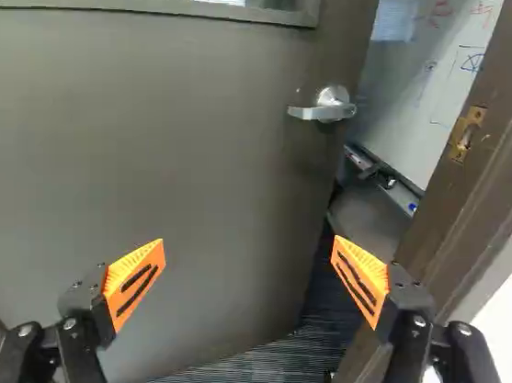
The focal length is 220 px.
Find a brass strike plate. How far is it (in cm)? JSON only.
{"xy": [467, 124], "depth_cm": 26.5}
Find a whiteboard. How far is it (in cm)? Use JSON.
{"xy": [438, 11], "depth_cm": 67.6}
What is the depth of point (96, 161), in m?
0.415
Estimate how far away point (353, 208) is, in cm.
129.9
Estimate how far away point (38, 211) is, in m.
0.427
